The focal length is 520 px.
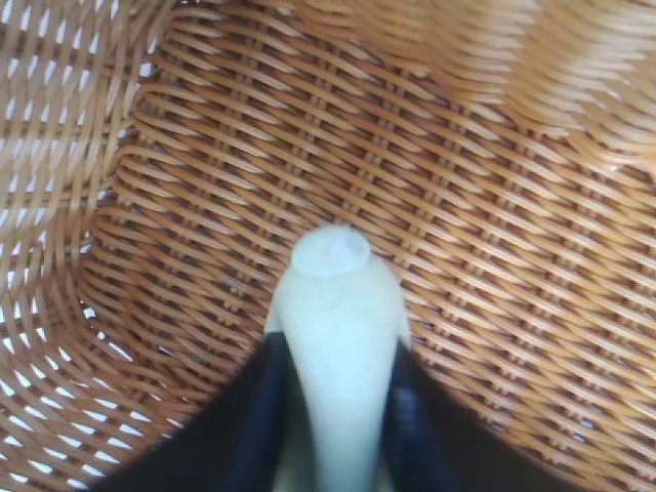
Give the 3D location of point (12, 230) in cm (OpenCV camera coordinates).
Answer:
(-9.2, -0.4, 15.1)

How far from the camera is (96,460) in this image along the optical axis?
14.9 centimetres

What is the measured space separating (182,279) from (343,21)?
9.4cm

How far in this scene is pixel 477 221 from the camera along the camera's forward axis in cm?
15.3

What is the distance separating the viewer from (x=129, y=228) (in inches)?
6.67

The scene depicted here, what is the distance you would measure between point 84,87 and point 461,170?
0.370 ft

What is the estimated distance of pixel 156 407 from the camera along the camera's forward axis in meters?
0.167

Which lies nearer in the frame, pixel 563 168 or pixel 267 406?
pixel 267 406

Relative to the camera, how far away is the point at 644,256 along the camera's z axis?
0.149m

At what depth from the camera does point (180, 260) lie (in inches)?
6.61

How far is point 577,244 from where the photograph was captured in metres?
0.151

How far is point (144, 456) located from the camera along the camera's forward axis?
6.9cm

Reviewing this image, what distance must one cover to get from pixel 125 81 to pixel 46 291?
0.072m

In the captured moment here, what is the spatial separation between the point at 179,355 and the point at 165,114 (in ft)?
0.259

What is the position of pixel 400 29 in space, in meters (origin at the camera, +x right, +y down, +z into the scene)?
(0.018, -0.055, 0.133)

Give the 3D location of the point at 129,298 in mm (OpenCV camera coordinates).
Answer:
(-67, 19, 173)

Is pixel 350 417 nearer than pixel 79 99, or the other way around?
pixel 350 417

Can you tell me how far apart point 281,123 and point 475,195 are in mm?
63

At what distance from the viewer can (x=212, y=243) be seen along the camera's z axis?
16.5cm

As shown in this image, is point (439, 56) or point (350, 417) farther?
point (439, 56)
